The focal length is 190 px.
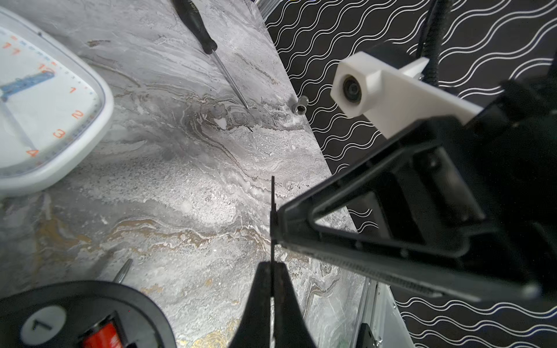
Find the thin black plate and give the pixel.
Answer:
(272, 193)

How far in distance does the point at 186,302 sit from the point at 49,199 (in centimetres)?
12.8

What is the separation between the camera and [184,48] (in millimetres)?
280

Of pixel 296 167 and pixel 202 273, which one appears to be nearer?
pixel 202 273

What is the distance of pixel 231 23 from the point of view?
40.0 centimetres

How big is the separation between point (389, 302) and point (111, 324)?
24.55 inches

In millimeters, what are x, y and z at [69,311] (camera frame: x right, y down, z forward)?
(-100, 67, 95)

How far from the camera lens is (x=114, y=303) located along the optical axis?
10.6cm

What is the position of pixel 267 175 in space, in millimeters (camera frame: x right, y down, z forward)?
(-11, 15, 322)

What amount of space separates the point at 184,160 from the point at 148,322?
0.144 meters

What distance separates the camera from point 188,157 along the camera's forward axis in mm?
227

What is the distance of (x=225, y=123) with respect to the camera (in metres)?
0.290

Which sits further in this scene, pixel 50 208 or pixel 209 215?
pixel 209 215

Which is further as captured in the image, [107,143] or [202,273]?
[202,273]

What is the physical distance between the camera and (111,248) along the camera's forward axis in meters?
0.151

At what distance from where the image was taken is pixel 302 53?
0.553 metres

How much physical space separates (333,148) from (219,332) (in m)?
0.463

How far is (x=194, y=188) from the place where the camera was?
219 mm
